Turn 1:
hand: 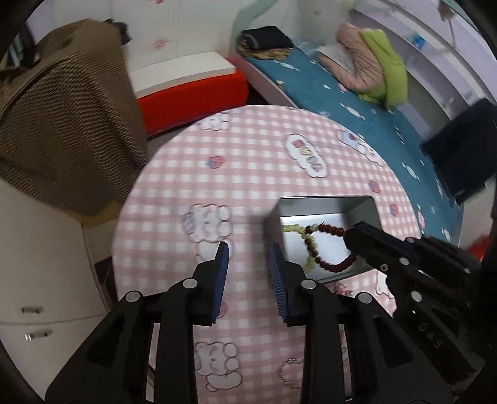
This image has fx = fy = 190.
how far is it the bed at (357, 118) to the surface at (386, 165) About 28.4 in.
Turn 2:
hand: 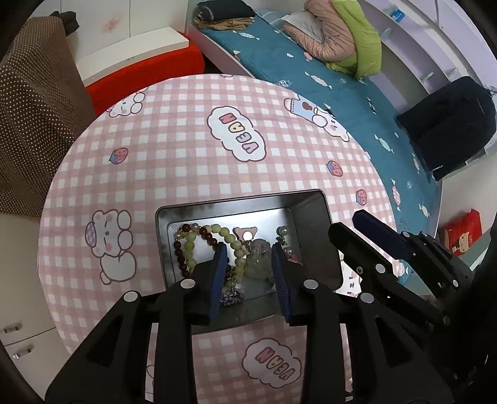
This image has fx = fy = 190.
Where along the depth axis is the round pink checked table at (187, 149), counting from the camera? About 8.4 in.
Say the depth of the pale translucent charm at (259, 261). About 7.5 in.
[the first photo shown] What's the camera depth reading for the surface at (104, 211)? About 27.5 in.
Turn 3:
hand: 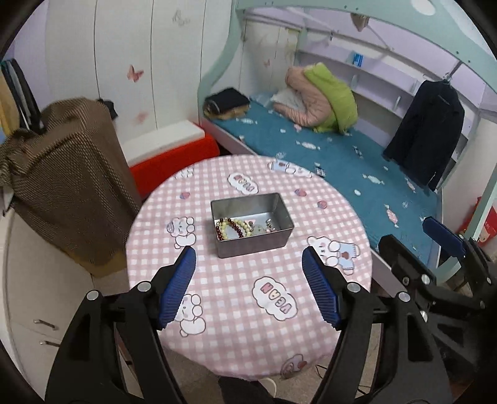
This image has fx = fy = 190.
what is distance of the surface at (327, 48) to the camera About 52.9 in.
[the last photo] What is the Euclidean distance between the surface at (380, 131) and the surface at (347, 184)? About 38.6 in.
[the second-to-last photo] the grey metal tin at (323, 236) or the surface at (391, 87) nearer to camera The grey metal tin at (323, 236).
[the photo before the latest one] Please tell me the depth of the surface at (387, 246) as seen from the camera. About 4.5 in.
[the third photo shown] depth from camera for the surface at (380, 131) About 55.3 in.
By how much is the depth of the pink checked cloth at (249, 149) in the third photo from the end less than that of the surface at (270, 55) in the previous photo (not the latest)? 19.2 in.
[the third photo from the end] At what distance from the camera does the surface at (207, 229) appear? About 9.2 in.
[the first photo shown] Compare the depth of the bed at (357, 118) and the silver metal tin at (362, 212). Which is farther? The bed.
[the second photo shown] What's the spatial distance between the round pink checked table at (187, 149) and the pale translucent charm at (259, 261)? About 6.0 in.
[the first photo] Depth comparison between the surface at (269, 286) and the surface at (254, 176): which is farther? The surface at (254, 176).
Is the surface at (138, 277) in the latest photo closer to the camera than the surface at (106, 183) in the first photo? Yes.
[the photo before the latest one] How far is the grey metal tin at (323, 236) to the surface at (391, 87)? About 67.3 in.
